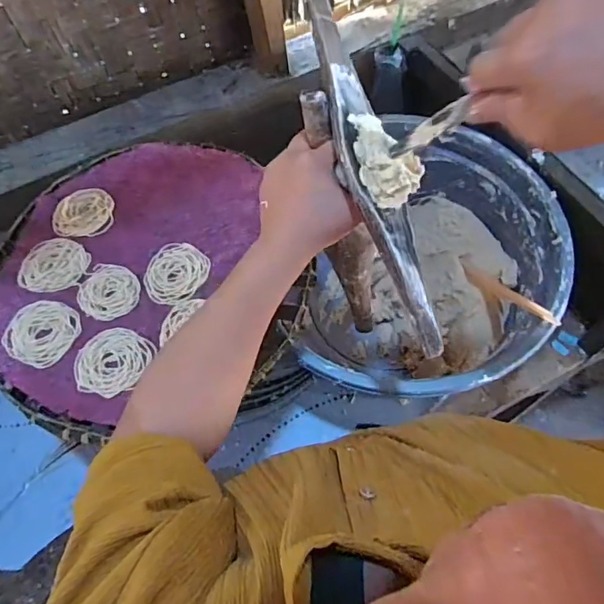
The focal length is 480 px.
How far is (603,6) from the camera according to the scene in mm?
221

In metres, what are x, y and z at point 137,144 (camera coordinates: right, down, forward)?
(-0.225, -0.216, 0.653)

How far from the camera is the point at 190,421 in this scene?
37.5 cm

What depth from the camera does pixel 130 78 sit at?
84.7 cm

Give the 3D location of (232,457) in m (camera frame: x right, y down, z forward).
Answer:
(-0.095, 0.214, 0.668)

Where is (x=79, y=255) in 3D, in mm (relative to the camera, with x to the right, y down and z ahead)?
(-270, -57, 584)

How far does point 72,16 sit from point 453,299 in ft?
2.318

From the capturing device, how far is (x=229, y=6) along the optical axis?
2.631ft

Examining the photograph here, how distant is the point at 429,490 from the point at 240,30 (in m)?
0.824

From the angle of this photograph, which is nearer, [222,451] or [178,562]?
[178,562]

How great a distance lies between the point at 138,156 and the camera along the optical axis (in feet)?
2.116

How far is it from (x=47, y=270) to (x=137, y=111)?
433 mm

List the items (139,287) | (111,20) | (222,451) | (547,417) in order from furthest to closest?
(547,417) > (111,20) > (222,451) > (139,287)

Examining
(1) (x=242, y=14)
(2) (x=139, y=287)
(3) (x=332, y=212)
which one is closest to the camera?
(3) (x=332, y=212)

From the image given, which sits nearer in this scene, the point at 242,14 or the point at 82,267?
the point at 82,267

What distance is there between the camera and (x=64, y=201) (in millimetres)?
618

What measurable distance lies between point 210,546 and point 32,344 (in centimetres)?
37.3

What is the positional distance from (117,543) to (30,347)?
34.7cm

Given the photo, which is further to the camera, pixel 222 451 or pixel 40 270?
pixel 222 451

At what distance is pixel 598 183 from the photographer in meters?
0.777

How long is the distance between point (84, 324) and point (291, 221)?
30.6 centimetres

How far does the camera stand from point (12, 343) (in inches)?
20.97

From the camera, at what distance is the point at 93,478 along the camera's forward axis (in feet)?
1.068
